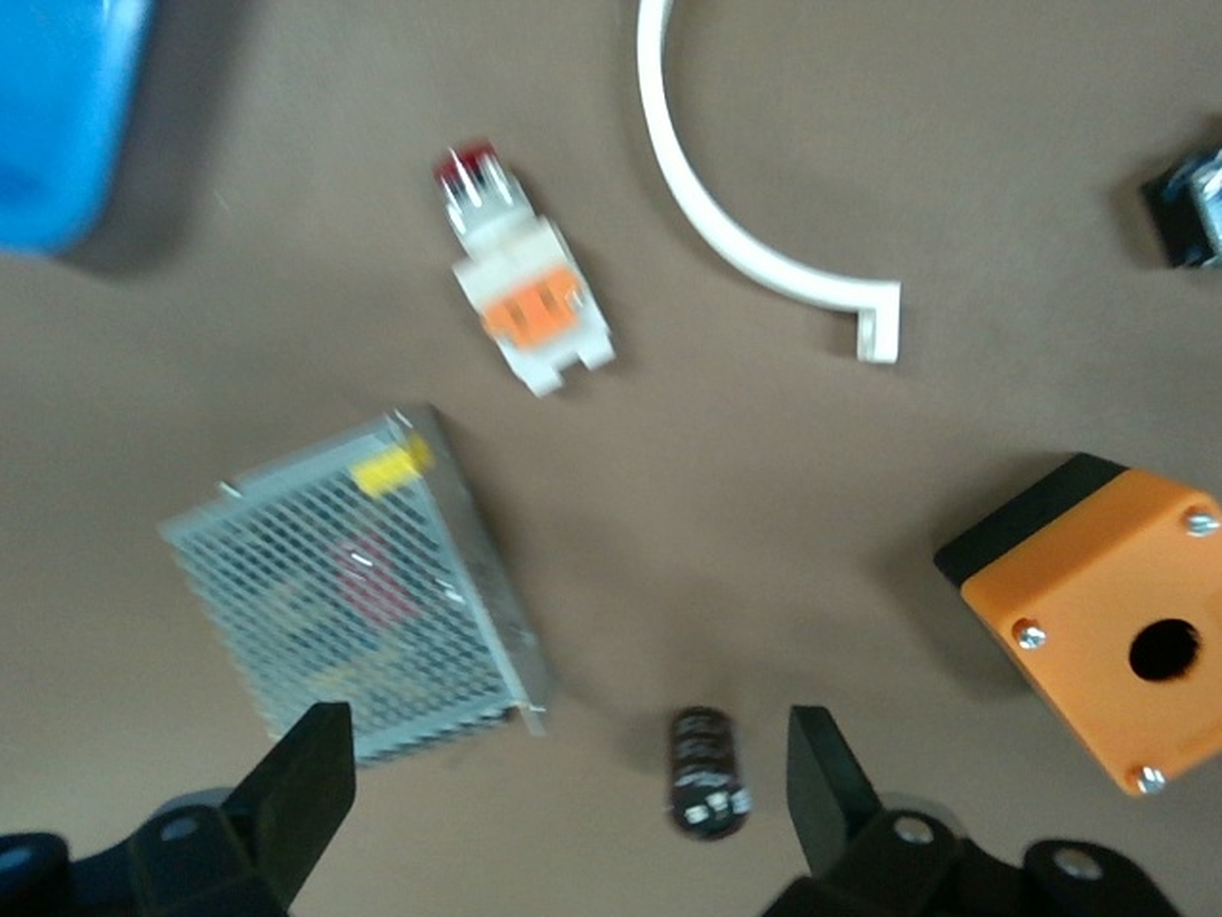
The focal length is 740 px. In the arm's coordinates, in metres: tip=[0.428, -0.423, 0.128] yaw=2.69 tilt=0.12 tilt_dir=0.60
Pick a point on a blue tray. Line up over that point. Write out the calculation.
Blue tray: at (69, 52)
Where the gripper would land: (611, 558)
Error right in the picture ≈ -0.190 m
Error up in the picture ≈ 0.190 m
Picture right, in the arm's axes = (cos(yaw), sin(yaw)) = (cos(2.69), sin(2.69)) = (-0.900, 0.436)
Picture up, in the arm's axes = (-sin(yaw), cos(yaw)) = (-0.436, -0.900)
Move = error right · picture right + error up · picture up = -0.190 · (-0.900, 0.436) + 0.190 · (-0.436, -0.900) = (0.088, -0.254) m
New position = tip + move = (0.428, -0.423) + (0.088, -0.254) = (0.516, -0.677) m
Length of the move = √(0.088² + (-0.254)²) = 0.269 m
Lined up before moving (within 0.02 m)? 0.269 ≥ 0.02, so no
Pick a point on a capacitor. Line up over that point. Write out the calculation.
Capacitor: at (711, 801)
Where the gripper would land: (611, 558)
Error right in the picture ≈ 0.038 m
Error up in the picture ≈ -0.073 m
Picture right, in the arm's axes = (cos(yaw), sin(yaw)) = (cos(2.69), sin(2.69)) = (-0.900, 0.436)
Picture up, in the arm's axes = (-sin(yaw), cos(yaw)) = (-0.436, -0.900)
Move = error right · picture right + error up · picture up = 0.038 · (-0.900, 0.436) + (-0.073) · (-0.436, -0.900) = (-0.002, 0.082) m
New position = tip + move = (0.428, -0.423) + (-0.002, 0.082) = (0.426, -0.341) m
Length of the move = √((-0.002)² + 0.082²) = 0.082 m
Lined up before moving (within 0.02 m)? 0.082 ≥ 0.02, so no
